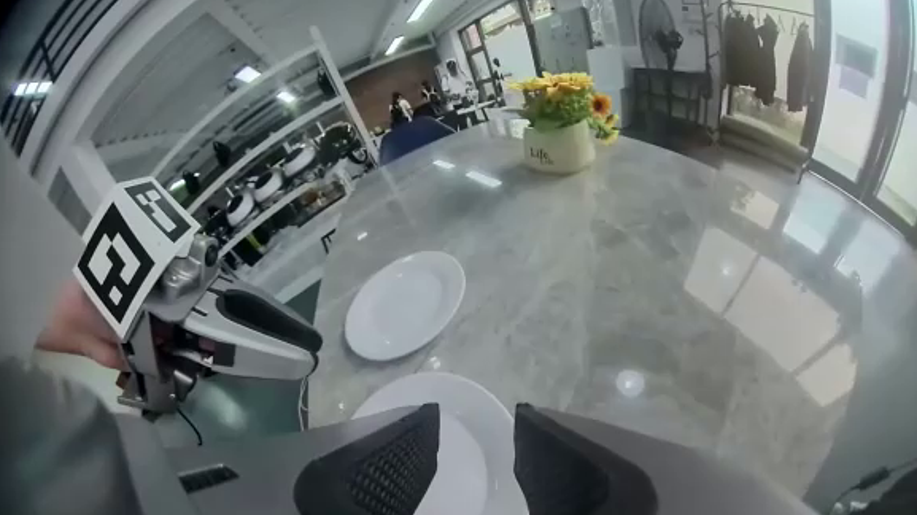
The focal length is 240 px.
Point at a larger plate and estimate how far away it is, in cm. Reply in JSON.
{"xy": [406, 301], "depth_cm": 27.0}
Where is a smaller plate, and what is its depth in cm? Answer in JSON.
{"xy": [445, 495], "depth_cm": 12.5}
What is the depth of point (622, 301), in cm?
19.0
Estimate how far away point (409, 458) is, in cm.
8.0
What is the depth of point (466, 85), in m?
3.758
